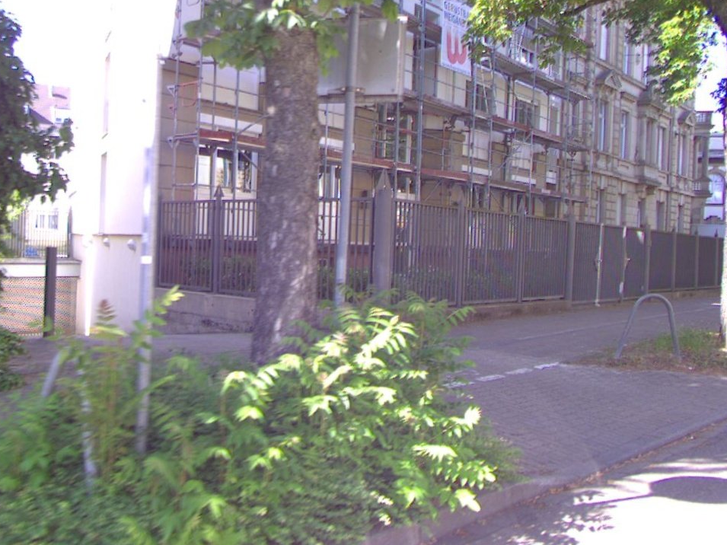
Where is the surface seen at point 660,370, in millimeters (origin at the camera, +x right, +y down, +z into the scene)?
(3579, 1150, 10222)

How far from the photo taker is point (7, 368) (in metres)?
6.43

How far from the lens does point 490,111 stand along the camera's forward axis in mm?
24991

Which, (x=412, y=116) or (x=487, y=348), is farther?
(x=412, y=116)

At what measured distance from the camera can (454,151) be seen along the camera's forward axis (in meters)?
25.3

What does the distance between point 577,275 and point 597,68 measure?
16.6 m

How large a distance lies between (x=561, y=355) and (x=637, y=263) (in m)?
11.9

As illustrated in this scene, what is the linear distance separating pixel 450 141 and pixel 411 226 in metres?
3.00

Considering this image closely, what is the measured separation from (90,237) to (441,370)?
19.8 m

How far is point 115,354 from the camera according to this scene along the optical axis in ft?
26.8

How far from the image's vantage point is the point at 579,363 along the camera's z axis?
10275mm

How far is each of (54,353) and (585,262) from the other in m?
13.7

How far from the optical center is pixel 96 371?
7.11m

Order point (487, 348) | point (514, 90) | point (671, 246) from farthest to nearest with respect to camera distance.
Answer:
point (514, 90) > point (671, 246) > point (487, 348)

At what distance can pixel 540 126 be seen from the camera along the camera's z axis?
28.0m

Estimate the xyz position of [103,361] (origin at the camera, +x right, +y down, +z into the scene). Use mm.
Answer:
(-2728, 915, 7632)

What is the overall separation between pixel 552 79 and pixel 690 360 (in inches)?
811

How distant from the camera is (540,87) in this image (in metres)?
30.4

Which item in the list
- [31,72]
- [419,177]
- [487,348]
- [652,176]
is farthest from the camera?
[652,176]

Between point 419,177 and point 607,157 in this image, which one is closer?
point 419,177

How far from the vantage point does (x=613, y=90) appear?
119 feet

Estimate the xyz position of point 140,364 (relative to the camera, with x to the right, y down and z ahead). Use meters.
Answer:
(-2.31, 0.92, 7.60)
